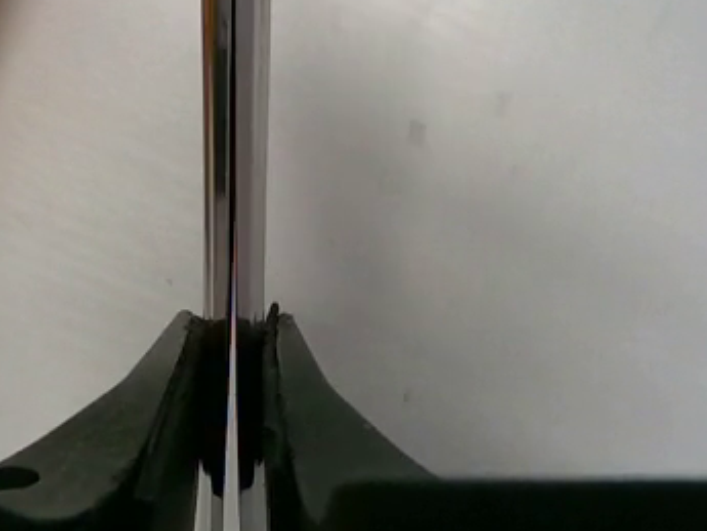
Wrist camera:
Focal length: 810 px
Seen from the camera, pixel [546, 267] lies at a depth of 21.6 cm.
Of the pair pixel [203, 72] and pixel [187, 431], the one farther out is pixel [203, 72].
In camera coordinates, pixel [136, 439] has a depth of 8.6 cm.
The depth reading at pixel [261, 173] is 20.8 cm.
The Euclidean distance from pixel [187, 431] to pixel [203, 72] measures 12.1 cm.
